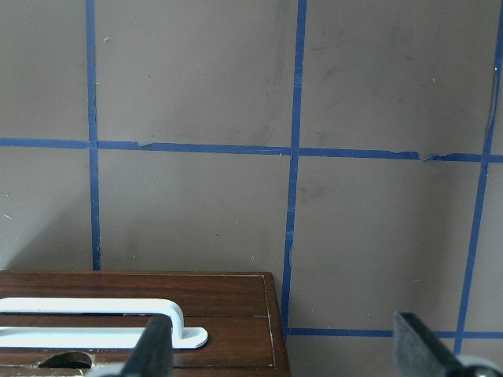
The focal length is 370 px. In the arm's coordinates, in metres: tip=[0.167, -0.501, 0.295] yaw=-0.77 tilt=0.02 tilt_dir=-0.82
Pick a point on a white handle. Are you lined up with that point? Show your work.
White handle: pixel (12, 337)
Going straight down, the gripper lands at: (259, 211)
Offset right in the picture ≈ -0.213 m
Offset up in the picture ≈ -0.074 m
Picture right, in the arm's axes = (cos(yaw), sin(yaw)) = (cos(-0.77), sin(-0.77)) = (0.718, -0.696)
Picture up, in the arm's axes = (-sin(yaw), cos(yaw)) = (0.696, 0.718)
Move = offset right × picture right + offset up × picture up = -0.213 × (0.718, -0.696) + (-0.074) × (0.696, 0.718) = (-0.204, 0.095) m
Goal = tip + move = (0.167, -0.501) + (-0.204, 0.095) = (-0.037, -0.406) m
Length of the move = √((-0.204)² + 0.095²) = 0.225 m
Lined up (within 0.02 m)? 0.225 ≥ 0.02, so no
